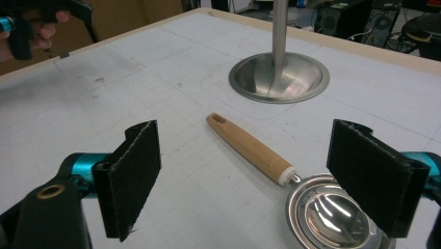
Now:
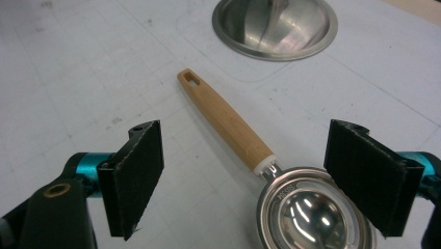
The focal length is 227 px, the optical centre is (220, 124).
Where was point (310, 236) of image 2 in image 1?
[335, 227]
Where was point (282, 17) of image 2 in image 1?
[284, 72]
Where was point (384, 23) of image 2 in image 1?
[367, 70]
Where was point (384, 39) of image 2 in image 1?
[369, 81]
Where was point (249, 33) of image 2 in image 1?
[259, 85]
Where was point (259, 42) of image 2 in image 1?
[268, 90]
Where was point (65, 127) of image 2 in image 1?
hidden
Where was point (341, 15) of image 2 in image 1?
[331, 67]
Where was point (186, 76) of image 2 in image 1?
[214, 117]
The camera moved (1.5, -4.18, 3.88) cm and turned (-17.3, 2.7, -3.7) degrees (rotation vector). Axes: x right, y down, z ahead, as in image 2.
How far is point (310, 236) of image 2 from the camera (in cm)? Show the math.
In image 1: (335, 227)
Lens distortion: small
With the camera's turn undone = (335, 227) rotated by (17.3, -2.7, 3.7) degrees = (309, 157)
Disparity in y = 157 - 236 = -79 px
Pixels from centre = 157 - 124 = 33 px
Depth = (focal length × move down - pixels from centre × move ahead) / disparity = (227 × (-4.18) - 33 × 3.88) / (-79) = (-948.86 - 128.04) / (-79) = -1076.9 / (-79) = 13.6 cm
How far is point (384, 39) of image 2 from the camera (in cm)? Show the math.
In image 1: (369, 81)
Lens distortion: small
With the camera's turn undone = (369, 81) rotated by (17.3, -2.7, 3.7) degrees = (373, 17)
Disparity in y = 17 - 39 = -22 px
Pixels from centre = 17 - 124 = -107 px
Depth = (focal length × move down - pixels from centre × move ahead) / disparity = (227 × (-4.18) - (-107) × 3.88) / (-22) = (-948.86 - (-415.16)) / (-22) = -533.7 / (-22) = 24.3 cm
